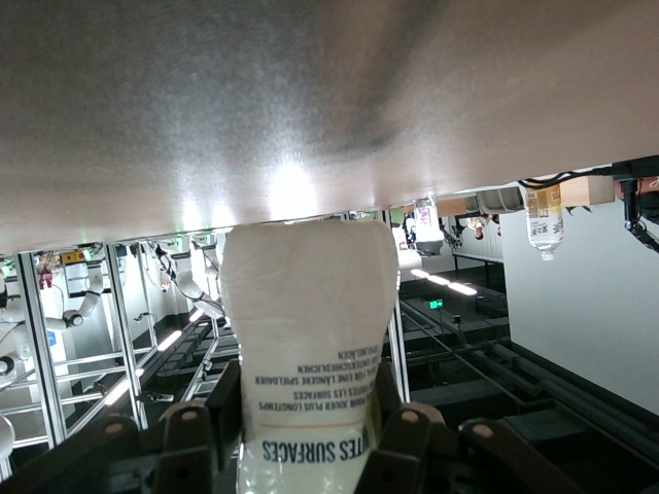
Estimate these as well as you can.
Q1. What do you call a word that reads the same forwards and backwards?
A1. A word that reads the same in both directions is called a palindrome.

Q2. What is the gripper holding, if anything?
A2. A white plastic package with printed text

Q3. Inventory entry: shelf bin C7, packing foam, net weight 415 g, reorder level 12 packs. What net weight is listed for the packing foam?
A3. The packing foam's net weight is listed as 415 g.

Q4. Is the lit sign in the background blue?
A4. No, it's green

Q5. Quick check: how far is the spot at (141,125) from the can at (310,329)?
A5. The direct distance between the spot at (141,125) and the can at (310,329) works out to 76 millimetres.

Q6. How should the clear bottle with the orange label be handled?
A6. Grip it gently and keep it upright

